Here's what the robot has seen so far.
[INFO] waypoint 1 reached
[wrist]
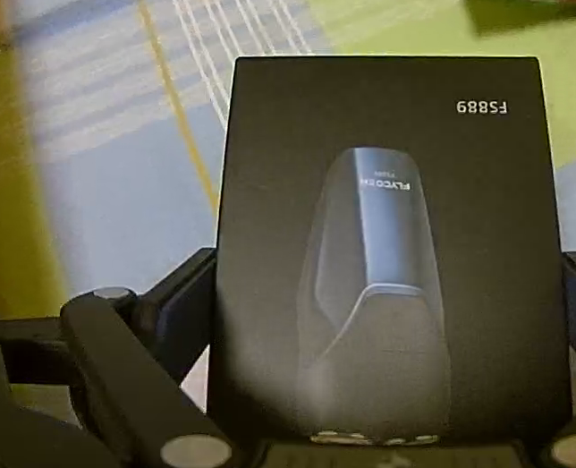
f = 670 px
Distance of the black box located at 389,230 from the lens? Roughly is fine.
The picture puts the black box located at 389,230 at a depth of 13 centimetres.
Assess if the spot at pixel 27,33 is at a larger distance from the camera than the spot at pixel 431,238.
Yep.
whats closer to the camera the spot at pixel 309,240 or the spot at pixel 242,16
Of the spot at pixel 309,240 and the spot at pixel 242,16, the lower depth value goes to the spot at pixel 309,240.
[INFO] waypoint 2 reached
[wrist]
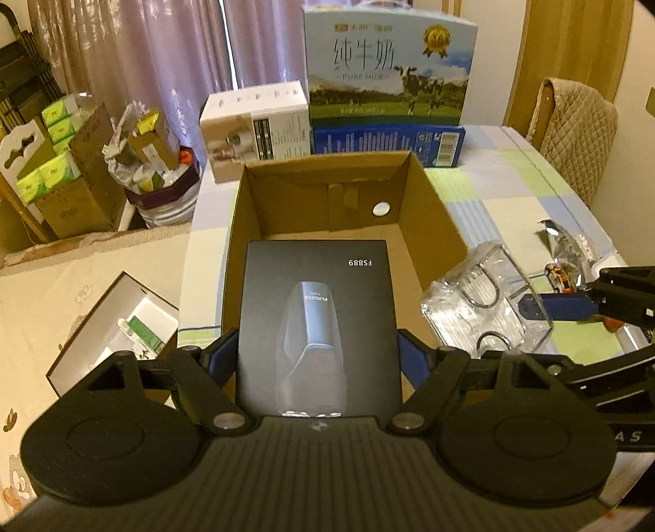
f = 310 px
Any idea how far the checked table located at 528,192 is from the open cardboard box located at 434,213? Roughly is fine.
The distance from the checked table located at 528,192 to the open cardboard box located at 434,213 is 36 centimetres.
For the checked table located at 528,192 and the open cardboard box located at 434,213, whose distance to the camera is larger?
In this photo, of the checked table located at 528,192 and the open cardboard box located at 434,213, the more distant one is the checked table.
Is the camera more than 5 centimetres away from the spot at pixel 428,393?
Yep.
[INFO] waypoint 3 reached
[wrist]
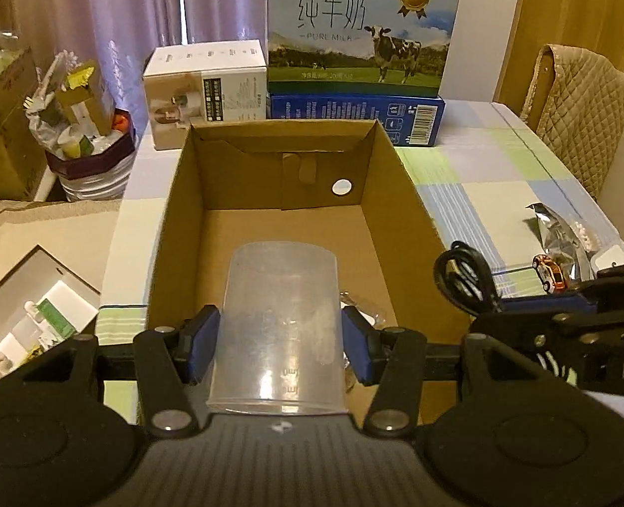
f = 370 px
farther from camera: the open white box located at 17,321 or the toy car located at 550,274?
Of the open white box located at 17,321 and the toy car located at 550,274, the more distant from the viewpoint is the open white box.
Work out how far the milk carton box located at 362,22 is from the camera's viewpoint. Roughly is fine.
From the viewpoint of this photo, the milk carton box located at 362,22 is 43 centimetres away.
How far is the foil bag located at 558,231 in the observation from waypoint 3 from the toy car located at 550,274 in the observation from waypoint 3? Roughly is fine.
A string stretched from the foil bag located at 558,231 in the observation from waypoint 3 to the toy car located at 550,274 in the observation from waypoint 3 would measure 6 centimetres.
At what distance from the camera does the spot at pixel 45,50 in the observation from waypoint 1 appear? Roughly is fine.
The z-distance from the camera to the spot at pixel 45,50 in the observation from waypoint 1 is 30 centimetres.
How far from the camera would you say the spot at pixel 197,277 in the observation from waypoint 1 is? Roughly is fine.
The camera is separated from the spot at pixel 197,277 in the observation from waypoint 1 by 13 centimetres.
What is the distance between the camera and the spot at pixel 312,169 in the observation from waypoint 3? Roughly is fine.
The spot at pixel 312,169 in the observation from waypoint 3 has a depth from the camera of 43 centimetres.
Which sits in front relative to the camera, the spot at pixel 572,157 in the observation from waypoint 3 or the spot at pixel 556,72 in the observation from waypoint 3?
Between the spot at pixel 572,157 in the observation from waypoint 3 and the spot at pixel 556,72 in the observation from waypoint 3, the one more in the foreground is the spot at pixel 556,72 in the observation from waypoint 3.
